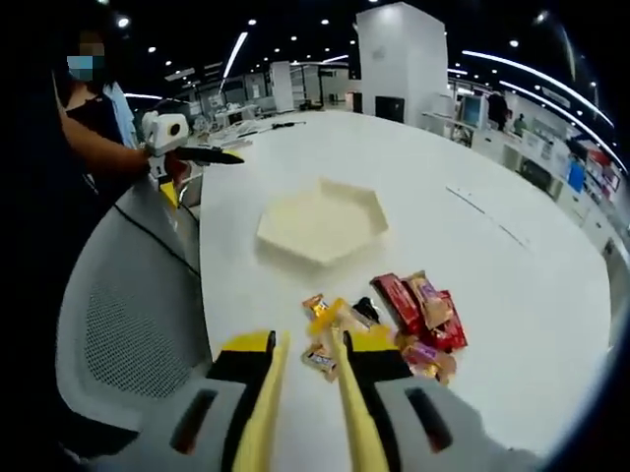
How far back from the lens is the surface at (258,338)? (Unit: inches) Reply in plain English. Somewhere near 3.6 inches.
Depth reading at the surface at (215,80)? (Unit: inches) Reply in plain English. Its depth is about 175.3 inches.
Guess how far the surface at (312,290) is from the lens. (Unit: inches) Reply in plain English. 10.3 inches.
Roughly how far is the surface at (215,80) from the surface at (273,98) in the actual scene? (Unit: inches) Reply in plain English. Somewhere around 83.0 inches.
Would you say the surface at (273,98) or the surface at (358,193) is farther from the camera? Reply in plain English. The surface at (273,98) is deeper.
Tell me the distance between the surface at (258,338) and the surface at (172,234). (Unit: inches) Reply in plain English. 13.4 inches
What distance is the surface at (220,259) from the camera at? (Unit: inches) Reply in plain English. Around 12.5 inches.
